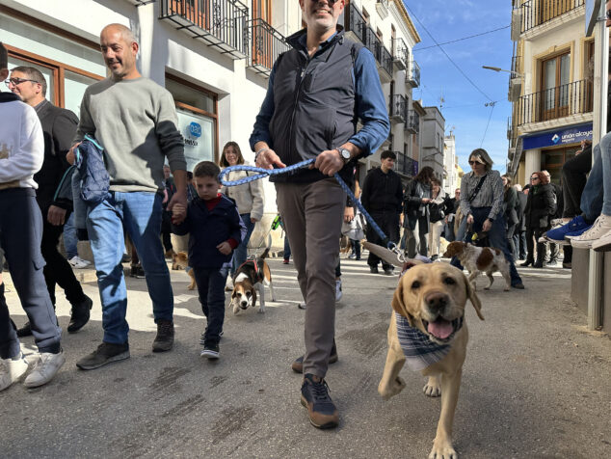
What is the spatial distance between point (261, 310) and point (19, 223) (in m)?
2.59

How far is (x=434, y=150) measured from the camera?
40375 millimetres

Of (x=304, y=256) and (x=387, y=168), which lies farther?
(x=387, y=168)

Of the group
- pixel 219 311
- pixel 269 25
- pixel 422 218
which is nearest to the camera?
pixel 219 311

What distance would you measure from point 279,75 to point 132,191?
1328 mm

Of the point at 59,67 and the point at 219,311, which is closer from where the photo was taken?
the point at 219,311

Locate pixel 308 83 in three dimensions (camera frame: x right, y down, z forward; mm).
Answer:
(20, -858, 2398)

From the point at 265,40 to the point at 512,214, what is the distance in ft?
27.7

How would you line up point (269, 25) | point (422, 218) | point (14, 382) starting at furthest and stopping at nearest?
point (269, 25) > point (422, 218) > point (14, 382)

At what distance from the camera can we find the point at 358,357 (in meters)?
3.05

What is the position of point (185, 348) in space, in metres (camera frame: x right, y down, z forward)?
(-0.95, 0.95, 3.25)

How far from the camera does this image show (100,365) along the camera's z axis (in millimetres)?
2809

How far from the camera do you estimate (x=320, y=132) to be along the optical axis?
237 cm

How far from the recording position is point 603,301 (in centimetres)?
369

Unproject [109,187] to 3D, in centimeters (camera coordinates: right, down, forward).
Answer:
(-138, -29, 286)

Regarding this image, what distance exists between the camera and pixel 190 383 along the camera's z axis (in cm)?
257

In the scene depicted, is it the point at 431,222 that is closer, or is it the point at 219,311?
the point at 219,311

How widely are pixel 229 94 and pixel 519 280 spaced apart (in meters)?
8.22

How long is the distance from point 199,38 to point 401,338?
9.56 meters

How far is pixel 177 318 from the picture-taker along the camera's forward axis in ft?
13.8

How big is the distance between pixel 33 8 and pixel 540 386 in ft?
26.5

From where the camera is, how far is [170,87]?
9391 mm

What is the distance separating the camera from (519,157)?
2128 centimetres
